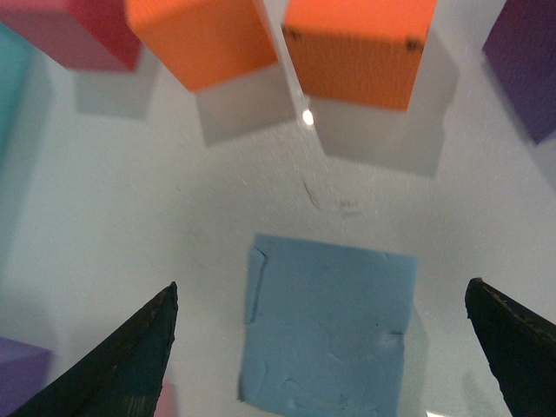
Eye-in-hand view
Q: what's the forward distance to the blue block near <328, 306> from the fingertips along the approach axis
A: 0.9 centimeters.
